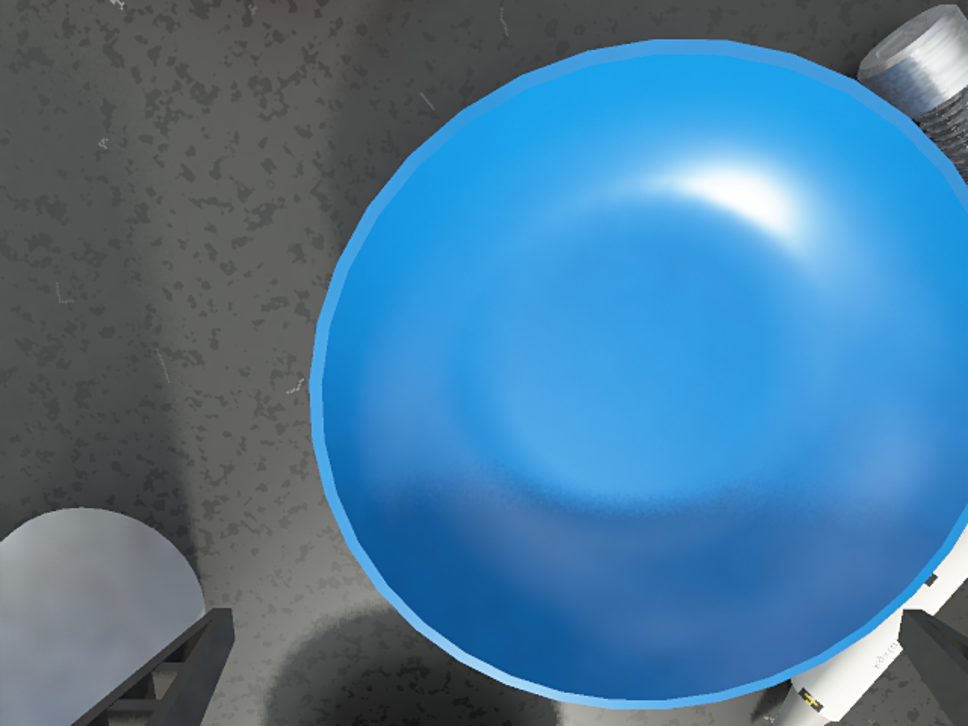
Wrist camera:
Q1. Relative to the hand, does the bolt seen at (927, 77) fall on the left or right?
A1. right

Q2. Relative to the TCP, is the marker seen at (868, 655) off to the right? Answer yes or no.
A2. yes

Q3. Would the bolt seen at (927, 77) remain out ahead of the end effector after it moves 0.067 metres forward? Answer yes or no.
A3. yes

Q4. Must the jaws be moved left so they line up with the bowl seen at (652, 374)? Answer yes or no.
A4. no

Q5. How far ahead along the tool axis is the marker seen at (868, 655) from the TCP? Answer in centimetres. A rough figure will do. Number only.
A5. 11

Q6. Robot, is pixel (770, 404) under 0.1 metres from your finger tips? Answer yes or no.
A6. no

